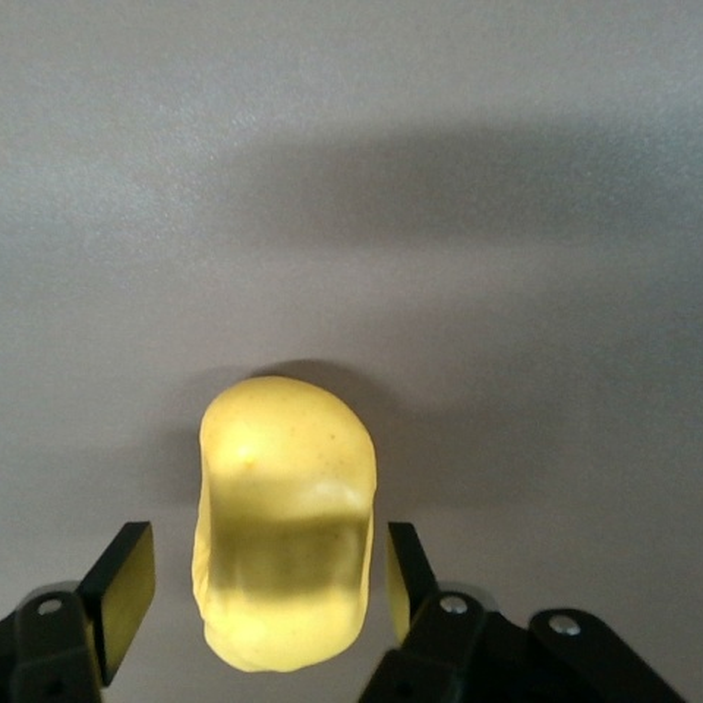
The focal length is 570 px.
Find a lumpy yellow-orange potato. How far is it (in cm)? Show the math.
Pixel: (281, 549)
Opposite edges: (275, 670), (292, 379)
Size in the image = sqrt((292 - 275)^2 + (670 - 379)^2) = 291 px
True size: about 7.8 cm
Distance from the camera = focal length * true size / size in the image = 570 * 7.8 / 291 = 15.3 cm
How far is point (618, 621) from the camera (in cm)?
19.3
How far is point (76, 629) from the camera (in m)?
0.103
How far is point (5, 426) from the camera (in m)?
0.189
